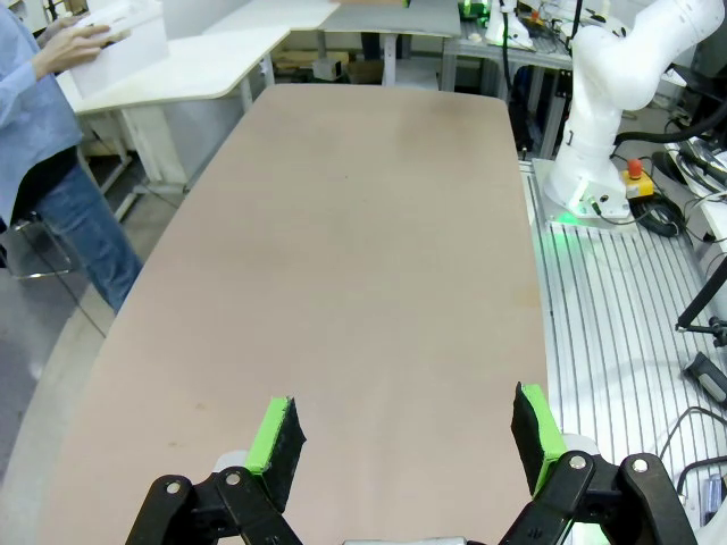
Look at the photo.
distance from the spot at (231, 400) to the spot at (391, 74) (m): 1.77
measured depth of the spot at (525, 148) (m): 2.07
estimated depth of the spot at (231, 400) (m): 0.46
extra depth of the spot at (38, 403) over the spot at (613, 137) (m): 0.60
